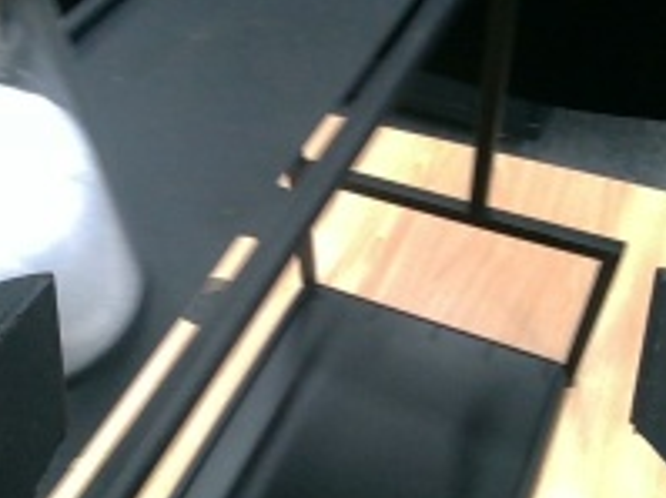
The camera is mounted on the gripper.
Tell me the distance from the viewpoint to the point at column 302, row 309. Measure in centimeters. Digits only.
52.9
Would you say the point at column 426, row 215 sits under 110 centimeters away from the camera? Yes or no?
Yes.
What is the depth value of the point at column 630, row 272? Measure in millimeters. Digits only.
539
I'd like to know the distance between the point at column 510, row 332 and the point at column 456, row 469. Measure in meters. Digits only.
0.111
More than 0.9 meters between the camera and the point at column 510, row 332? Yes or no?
No.
